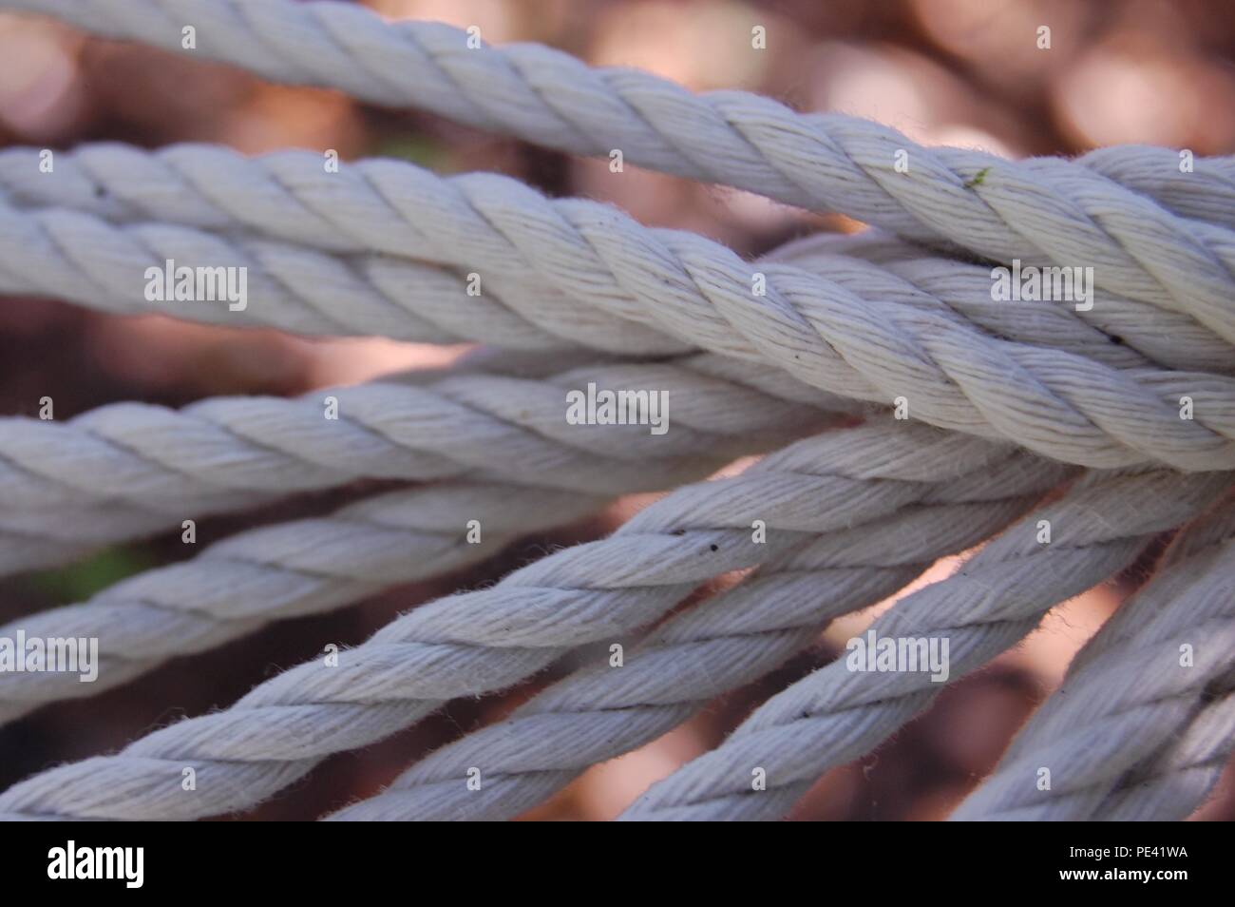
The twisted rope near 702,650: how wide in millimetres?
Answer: 10
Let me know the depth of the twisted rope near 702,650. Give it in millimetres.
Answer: 199
